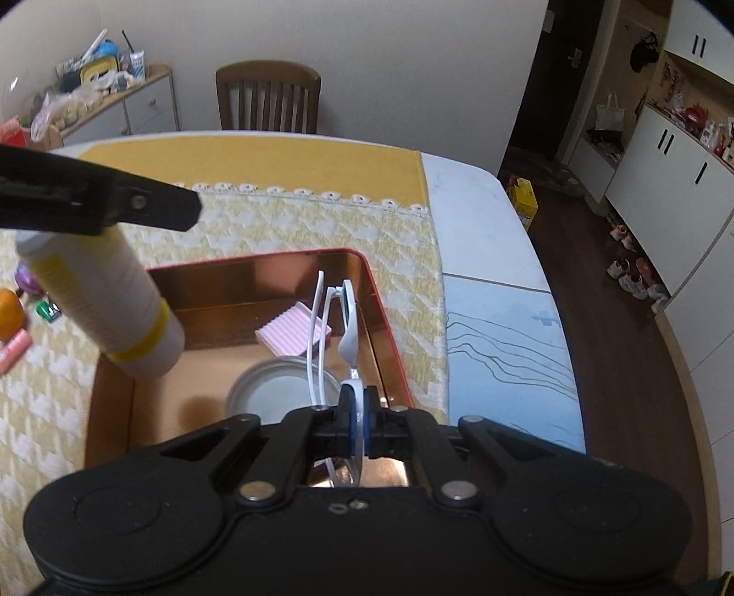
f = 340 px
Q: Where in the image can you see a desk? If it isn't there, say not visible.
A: (496,330)
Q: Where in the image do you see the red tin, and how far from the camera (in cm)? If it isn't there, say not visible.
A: (115,394), 17.6 centimetres
